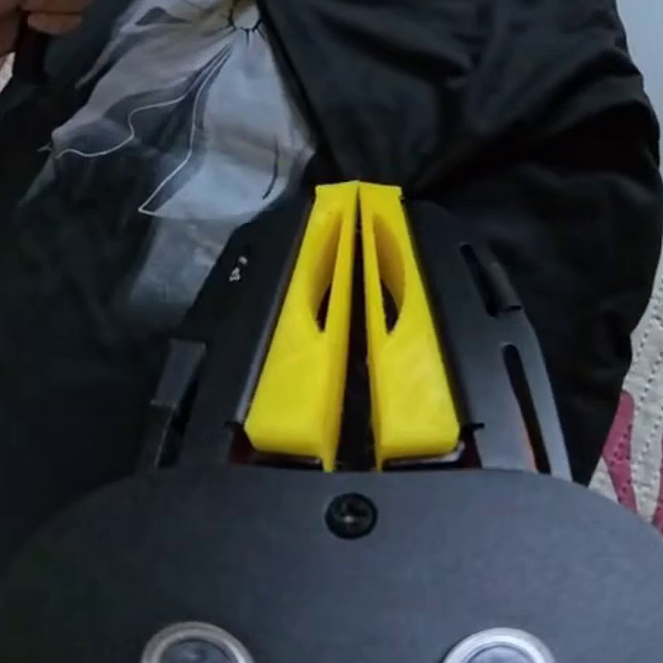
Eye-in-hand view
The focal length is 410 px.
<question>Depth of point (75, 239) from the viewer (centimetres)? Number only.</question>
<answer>31.8</answer>
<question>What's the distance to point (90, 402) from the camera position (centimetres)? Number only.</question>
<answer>30.2</answer>
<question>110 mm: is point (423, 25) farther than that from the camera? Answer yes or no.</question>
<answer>Yes</answer>
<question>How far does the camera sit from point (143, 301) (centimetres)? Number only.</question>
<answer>29.7</answer>
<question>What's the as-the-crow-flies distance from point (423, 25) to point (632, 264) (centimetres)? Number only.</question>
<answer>24.0</answer>
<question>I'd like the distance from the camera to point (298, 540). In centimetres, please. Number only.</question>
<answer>5.4</answer>
